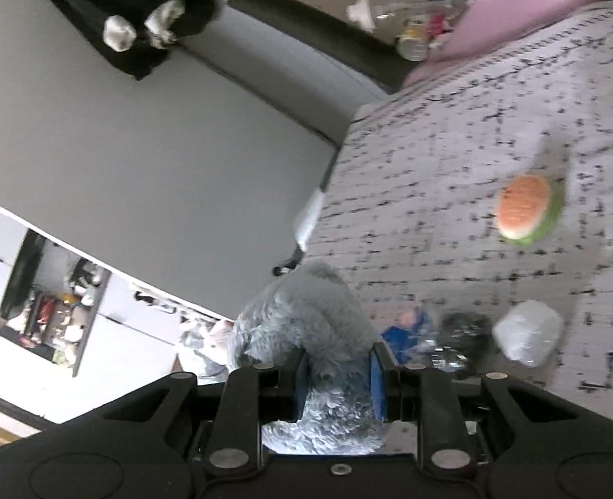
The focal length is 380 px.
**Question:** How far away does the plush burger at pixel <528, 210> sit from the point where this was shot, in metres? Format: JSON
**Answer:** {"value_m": 0.259}

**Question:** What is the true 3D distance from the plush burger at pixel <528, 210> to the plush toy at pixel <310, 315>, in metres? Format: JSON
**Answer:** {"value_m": 0.217}

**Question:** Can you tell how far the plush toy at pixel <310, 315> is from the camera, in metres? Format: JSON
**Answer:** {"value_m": 0.138}

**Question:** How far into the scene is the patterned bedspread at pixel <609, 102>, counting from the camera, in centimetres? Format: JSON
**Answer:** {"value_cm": 23.4}

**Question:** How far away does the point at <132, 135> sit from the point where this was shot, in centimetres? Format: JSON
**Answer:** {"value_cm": 129.7}

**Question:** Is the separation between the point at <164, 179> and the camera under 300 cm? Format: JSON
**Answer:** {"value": true}

